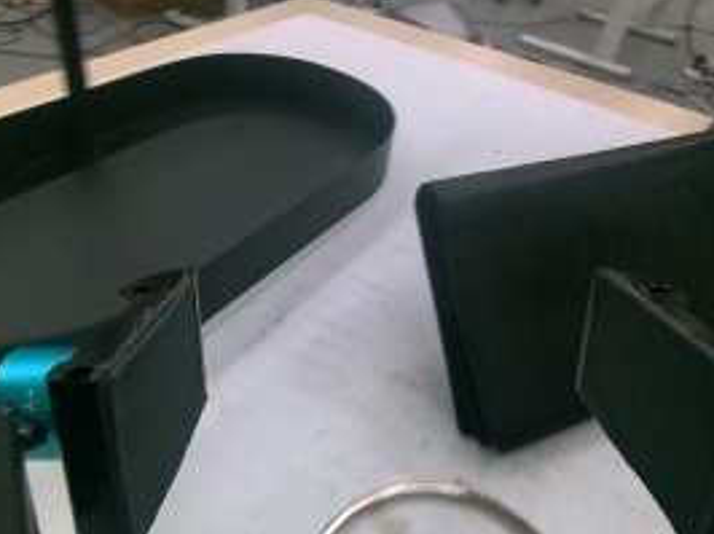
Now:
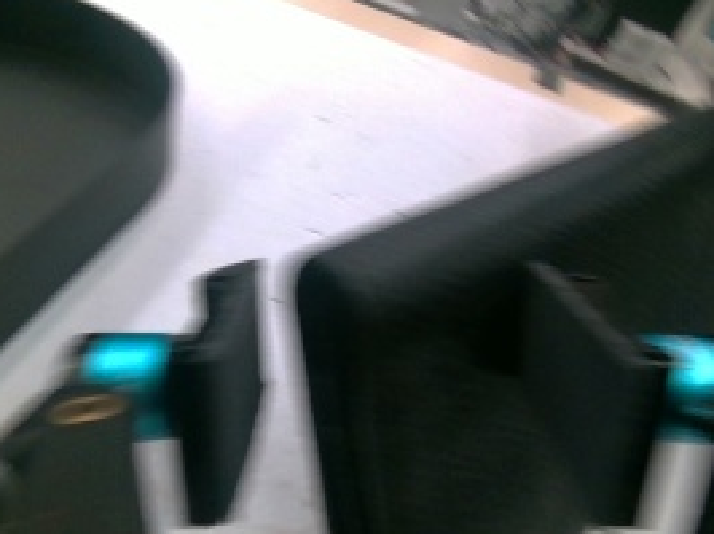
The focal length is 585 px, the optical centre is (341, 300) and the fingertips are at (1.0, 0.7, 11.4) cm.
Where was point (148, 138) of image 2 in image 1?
[369, 159]
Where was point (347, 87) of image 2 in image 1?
[521, 130]
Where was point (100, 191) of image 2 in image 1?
[329, 192]
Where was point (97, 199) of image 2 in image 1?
[327, 197]
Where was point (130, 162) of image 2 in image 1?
[353, 174]
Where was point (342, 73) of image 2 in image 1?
[519, 120]
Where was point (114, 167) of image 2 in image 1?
[340, 177]
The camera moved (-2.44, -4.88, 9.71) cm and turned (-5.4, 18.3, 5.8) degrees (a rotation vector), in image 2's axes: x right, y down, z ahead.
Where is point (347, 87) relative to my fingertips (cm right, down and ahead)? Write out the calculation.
Match in image 1: (521, 130)
Lens distortion: small
Without the rotation = (521, 130) rotated by (5.4, -18.3, -5.8) degrees = (311, 68)
Disparity in x = 311 − 347 = -36 px
Pixels from centre = 311 − 341 = -30 px
Depth = (focal length × move right − pixels from centre × move ahead) ÷ disparity = (585 × (-2.44) − (-30) × 9.71) ÷ (-36) = (-1427.4 − (-291.3)) ÷ (-36) = -1136.1 ÷ (-36) = 31.6 cm
Right of the camera = (x − centre x) × depth ÷ focal length = (347 − 341) × 31.6 ÷ 585 = 0.3 cm
Down from the camera = (y − centre y) × depth ÷ focal length = (87 − 300) × 31.6 ÷ 585 = -11.5 cm
Offset = (right, down, depth) − fingertips = (0.3, -11.5, 31.6) − (1.0, 0.7, 11.4) = (-0.7, -12.2, 20.2) cm
Between the fingers? no
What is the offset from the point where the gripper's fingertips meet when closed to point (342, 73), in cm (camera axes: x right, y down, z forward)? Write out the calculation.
Match in image 1: (519, 120)
Lens distortion: small
Without the rotation = (519, 120) rotated by (5.4, -18.3, -5.8) degrees = (308, 58)
Disparity in x = 308 − 342 = -34 px
Pixels from centre = 308 − 341 = -33 px
Depth = (focal length × move right − pixels from centre × move ahead) ÷ disparity = (585 × (-2.44) − (-33) × 9.71) ÷ (-34) = (-1427.4 − (-320.43)) ÷ (-34) = -1106.97 ÷ (-34) = 32.6 cm
Right of the camera = (x − centre x) × depth ÷ focal length = (342 − 341) × 32.6 ÷ 585 = 0.1 cm
Down from the camera = (y − centre y) × depth ÷ focal length = (73 − 300) × 32.6 ÷ 585 = -12.6 cm
Offset = (right, down, depth) − fingertips = (0.1, -12.6, 32.6) − (1.0, 0.7, 11.4) = (-0.9, -13.3, 21.2) cm
Between the fingers? no
